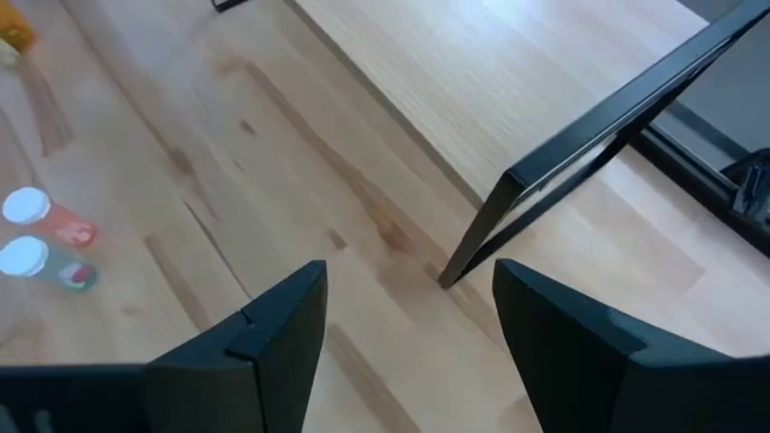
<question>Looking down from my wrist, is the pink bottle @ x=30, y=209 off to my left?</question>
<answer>Yes</answer>
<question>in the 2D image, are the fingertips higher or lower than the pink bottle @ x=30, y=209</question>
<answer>Lower</answer>
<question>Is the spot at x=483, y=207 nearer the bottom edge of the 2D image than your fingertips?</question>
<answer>No</answer>
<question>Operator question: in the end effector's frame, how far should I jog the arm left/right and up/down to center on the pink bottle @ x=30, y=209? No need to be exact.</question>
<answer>Left: 0.25 meters; down: 0.04 meters</answer>
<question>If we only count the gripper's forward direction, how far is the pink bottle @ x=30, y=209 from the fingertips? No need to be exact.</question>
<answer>0.15 meters</answer>
